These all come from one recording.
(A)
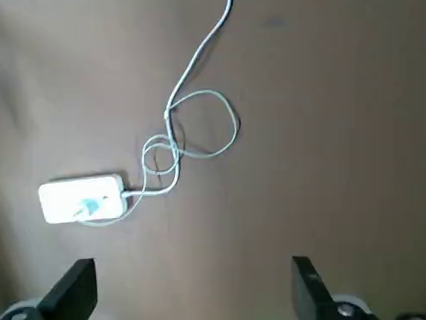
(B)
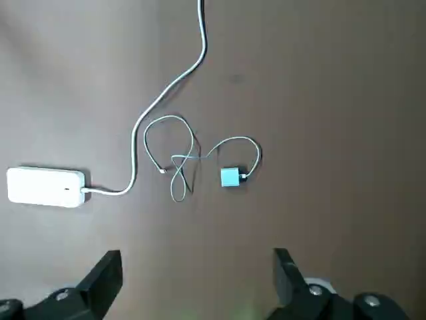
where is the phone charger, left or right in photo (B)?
Left.
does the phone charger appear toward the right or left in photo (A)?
Left.
